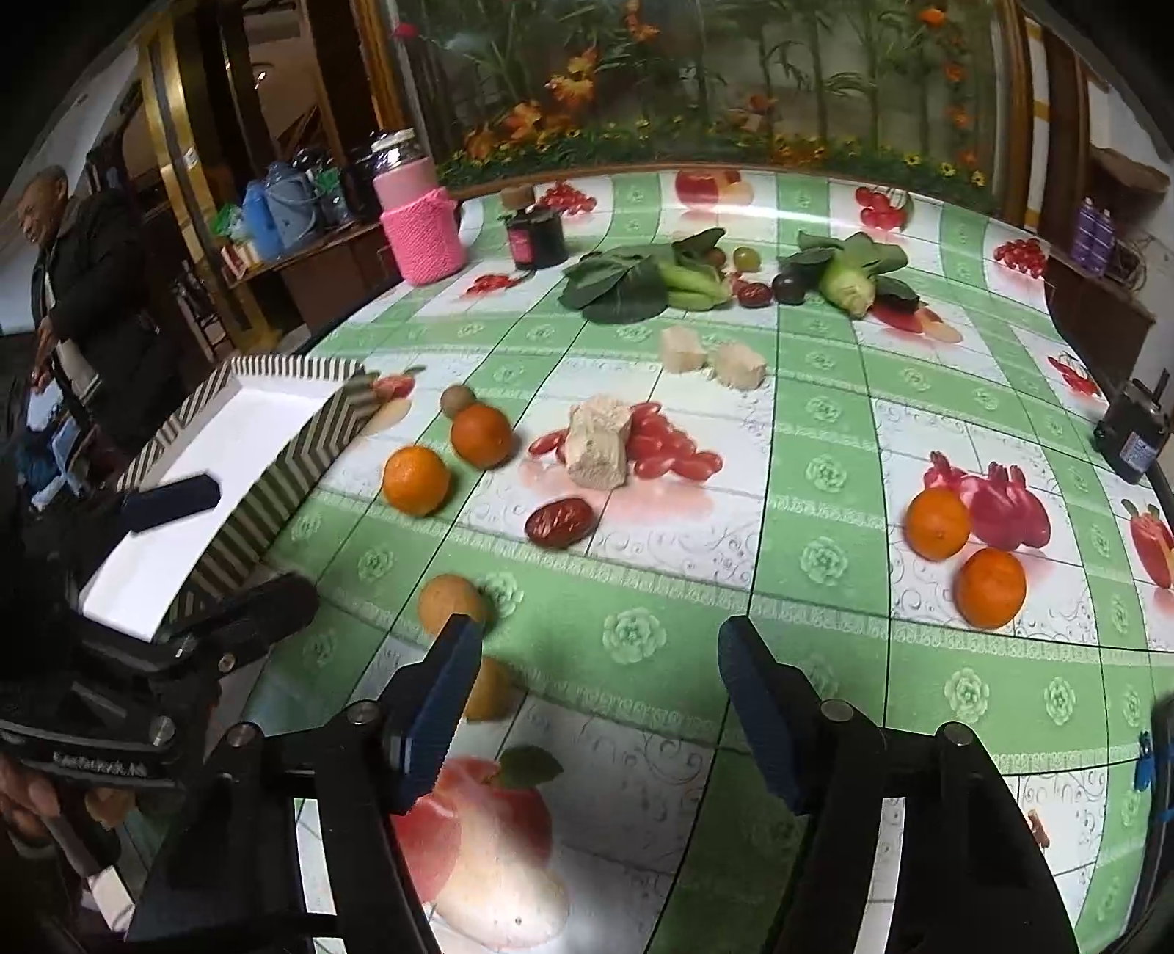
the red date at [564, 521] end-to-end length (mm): 28
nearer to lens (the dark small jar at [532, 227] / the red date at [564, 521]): red date
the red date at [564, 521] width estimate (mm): 19
